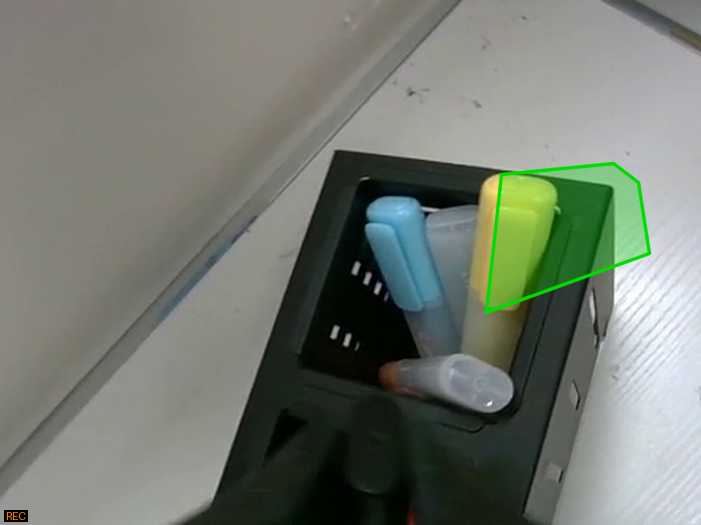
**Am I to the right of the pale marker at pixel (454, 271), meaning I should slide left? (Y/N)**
N

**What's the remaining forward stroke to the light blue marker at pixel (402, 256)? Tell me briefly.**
3.8 inches ahead.

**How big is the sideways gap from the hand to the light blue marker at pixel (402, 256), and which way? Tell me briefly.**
Probably 0.4 inches right.

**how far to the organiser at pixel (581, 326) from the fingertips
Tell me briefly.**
I'd put it at 3.9 inches.

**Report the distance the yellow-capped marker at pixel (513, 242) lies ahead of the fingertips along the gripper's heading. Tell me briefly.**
Something like 2.8 inches.

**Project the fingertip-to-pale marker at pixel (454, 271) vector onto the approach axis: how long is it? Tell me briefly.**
Around 3.5 inches to go.

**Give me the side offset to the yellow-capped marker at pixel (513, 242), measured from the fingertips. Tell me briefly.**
For the yellow-capped marker at pixel (513, 242): 1.7 inches right.

